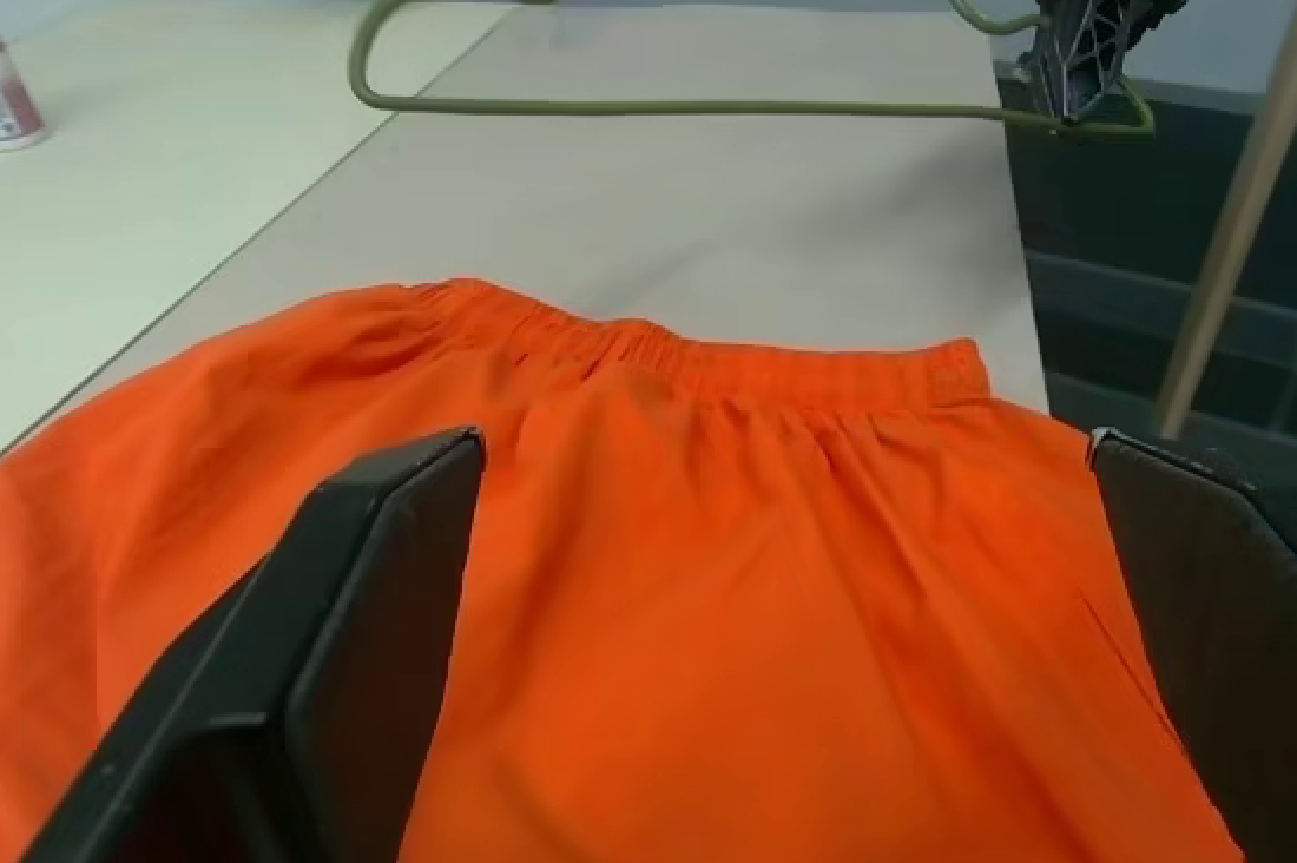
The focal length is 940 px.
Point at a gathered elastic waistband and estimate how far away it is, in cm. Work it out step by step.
Position in the image: (482, 314)
Edges: (440, 320), (986, 386)
Apparent size = √((986 - 440)² + (386 - 320)²) = 550 px
Real size ≈ 20.4 cm
Distance from the camera = focal length · real size / apparent size = 940 · 20.4 / 550 = 34.9 cm
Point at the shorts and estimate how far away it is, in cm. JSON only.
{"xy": [802, 659], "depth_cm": 23.2}
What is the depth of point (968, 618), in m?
0.243
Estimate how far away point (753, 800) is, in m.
0.204
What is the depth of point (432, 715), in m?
0.086
